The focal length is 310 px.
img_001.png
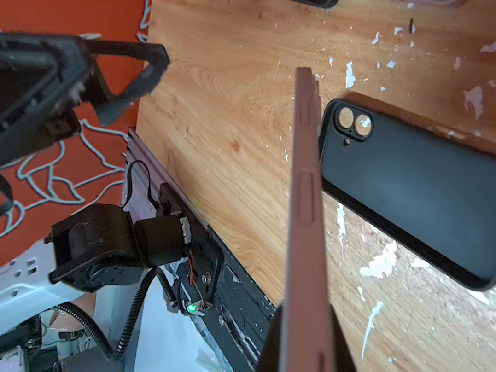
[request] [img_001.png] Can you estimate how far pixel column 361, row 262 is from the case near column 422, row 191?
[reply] The distance of the case near column 422, row 191 from pixel column 361, row 262 is about 77 mm.
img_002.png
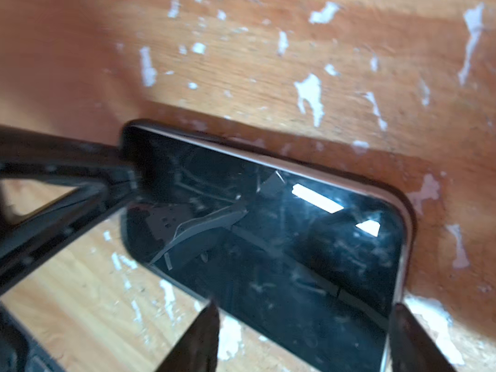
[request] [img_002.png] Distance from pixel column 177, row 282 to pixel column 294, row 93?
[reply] The segment joining pixel column 294, row 93 and pixel column 177, row 282 has a length of 112 mm.
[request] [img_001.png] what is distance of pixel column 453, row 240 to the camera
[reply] Along the camera's viewing axis, pixel column 453, row 240 is 179 mm out.
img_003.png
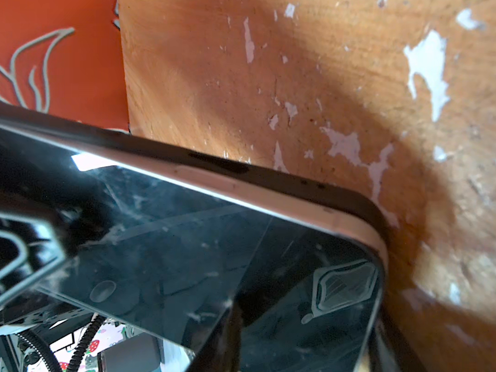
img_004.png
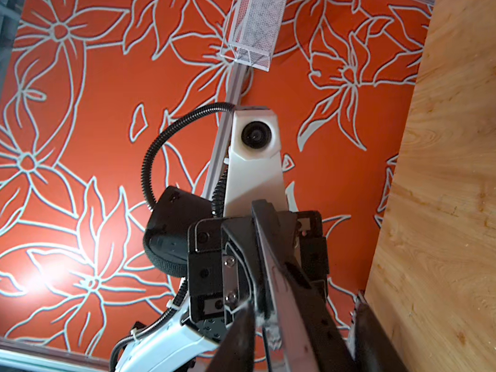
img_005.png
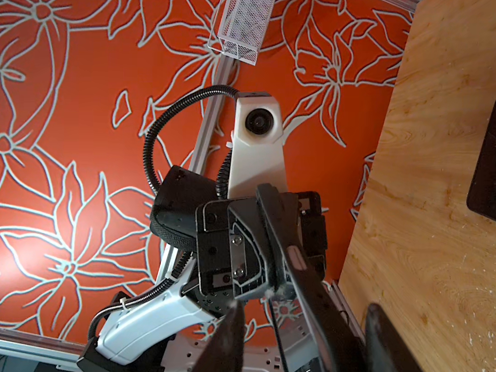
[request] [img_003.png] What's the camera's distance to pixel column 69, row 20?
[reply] Along the camera's viewing axis, pixel column 69, row 20 is 550 mm out.
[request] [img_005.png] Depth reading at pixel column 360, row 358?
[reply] The distance from the camera to pixel column 360, row 358 is 89 mm.
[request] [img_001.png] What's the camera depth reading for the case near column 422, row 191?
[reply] The distance from the camera to the case near column 422, row 191 is 192 mm.
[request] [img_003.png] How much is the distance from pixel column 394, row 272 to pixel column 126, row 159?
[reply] The 3D distance between pixel column 394, row 272 and pixel column 126, row 159 comes to 81 mm.
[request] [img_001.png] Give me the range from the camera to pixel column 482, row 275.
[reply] Pixel column 482, row 275 sits 169 mm from the camera.
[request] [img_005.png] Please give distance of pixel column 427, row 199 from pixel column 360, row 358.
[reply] The distance from pixel column 427, row 199 to pixel column 360, row 358 is 473 mm.
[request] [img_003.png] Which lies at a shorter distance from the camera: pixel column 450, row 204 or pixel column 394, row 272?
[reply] Depth-wise, of pixel column 450, row 204 and pixel column 394, row 272, the nearer is pixel column 450, row 204.
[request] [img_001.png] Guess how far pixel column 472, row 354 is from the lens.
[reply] From the lens, pixel column 472, row 354 is about 180 mm away.
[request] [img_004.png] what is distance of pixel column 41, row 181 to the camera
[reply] Pixel column 41, row 181 lies at roughly 829 mm from the camera.
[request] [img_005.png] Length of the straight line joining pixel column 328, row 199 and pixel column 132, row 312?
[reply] Measured in 3D, the distance from pixel column 328, row 199 to pixel column 132, row 312 is 522 mm.
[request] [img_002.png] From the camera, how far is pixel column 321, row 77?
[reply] The estimated depth of pixel column 321, row 77 from the camera is 115 mm.
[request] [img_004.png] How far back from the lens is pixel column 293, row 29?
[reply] From the lens, pixel column 293, row 29 is about 728 mm away.
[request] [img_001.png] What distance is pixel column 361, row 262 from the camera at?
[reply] In camera coordinates, pixel column 361, row 262 has a depth of 242 mm.
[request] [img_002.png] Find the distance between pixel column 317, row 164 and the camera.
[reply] Looking through the camera, pixel column 317, row 164 is about 124 mm away.
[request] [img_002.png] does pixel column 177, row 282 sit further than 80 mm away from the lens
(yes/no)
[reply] Yes
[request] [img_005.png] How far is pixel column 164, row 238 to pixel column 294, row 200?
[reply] distance from pixel column 164, row 238 to pixel column 294, row 200 is roughly 173 mm
